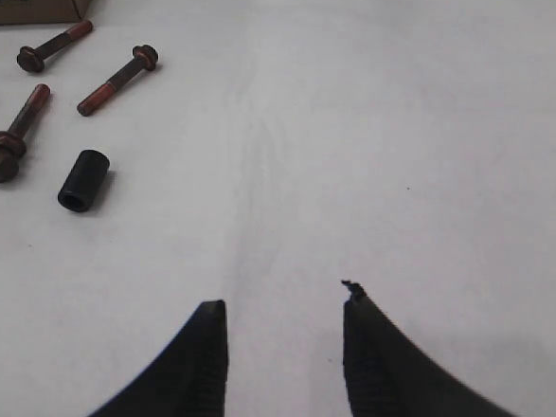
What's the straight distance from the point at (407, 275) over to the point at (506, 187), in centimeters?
9.7

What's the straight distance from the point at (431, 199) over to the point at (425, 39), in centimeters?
19.1

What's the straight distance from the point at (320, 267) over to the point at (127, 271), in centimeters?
10.2

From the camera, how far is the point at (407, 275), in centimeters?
24.6

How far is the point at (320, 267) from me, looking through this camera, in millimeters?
249

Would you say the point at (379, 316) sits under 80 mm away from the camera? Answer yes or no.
No.

